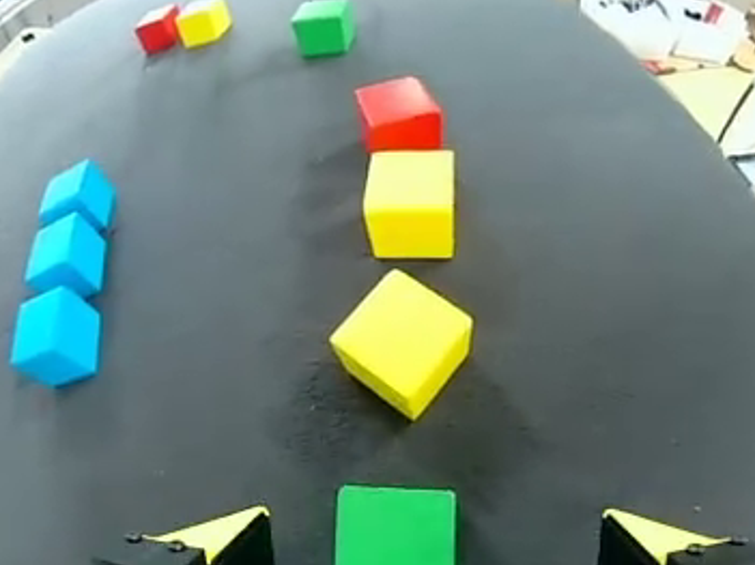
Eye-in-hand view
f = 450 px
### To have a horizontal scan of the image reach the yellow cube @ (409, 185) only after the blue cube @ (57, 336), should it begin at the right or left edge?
left

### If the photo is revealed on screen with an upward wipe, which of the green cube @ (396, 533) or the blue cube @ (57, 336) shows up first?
the green cube

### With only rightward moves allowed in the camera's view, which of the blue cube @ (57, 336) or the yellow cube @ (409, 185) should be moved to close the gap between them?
the blue cube

